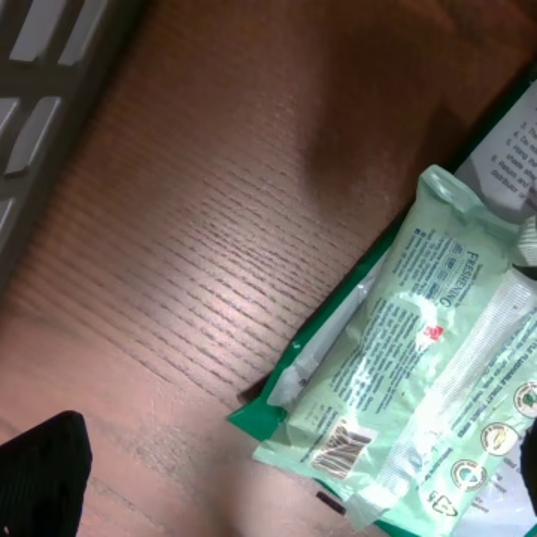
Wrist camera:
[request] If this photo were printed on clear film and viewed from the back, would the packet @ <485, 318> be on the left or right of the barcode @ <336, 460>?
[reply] left
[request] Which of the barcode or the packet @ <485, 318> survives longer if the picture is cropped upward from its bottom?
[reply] the packet
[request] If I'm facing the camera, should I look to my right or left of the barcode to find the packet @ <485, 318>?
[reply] left
